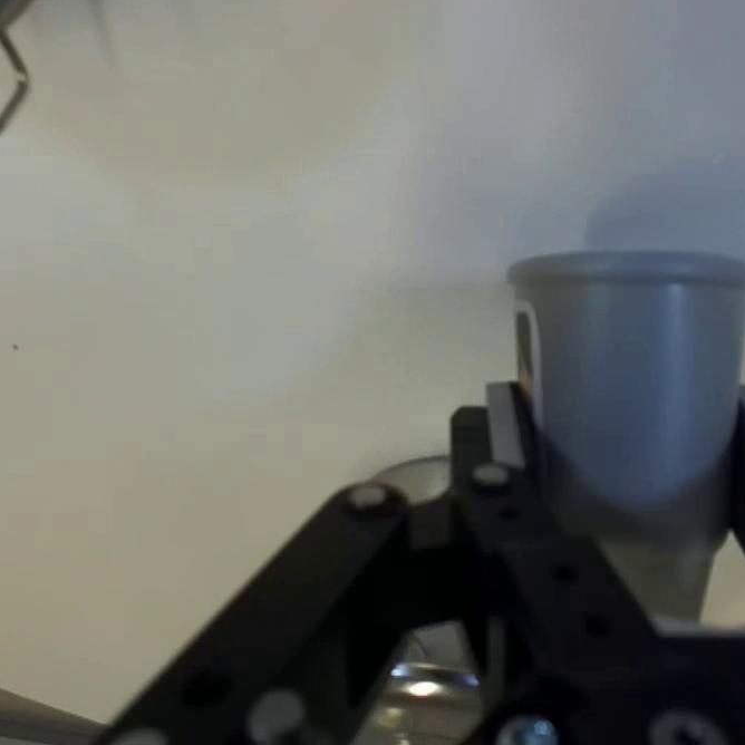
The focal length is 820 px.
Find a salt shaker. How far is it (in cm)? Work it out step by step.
Location: (641, 365)
Edge pixels: (533, 419), (730, 441)
Size in the image = sqrt((730 - 533)^2 + (441 - 419)^2) = 198 px
Real size ≈ 3.6 cm
Distance from the camera = focal length * real size / size in the image = 820 * 3.6 / 198 = 14.9 cm
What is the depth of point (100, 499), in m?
0.29
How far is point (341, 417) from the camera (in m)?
0.24
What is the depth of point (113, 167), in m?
0.18
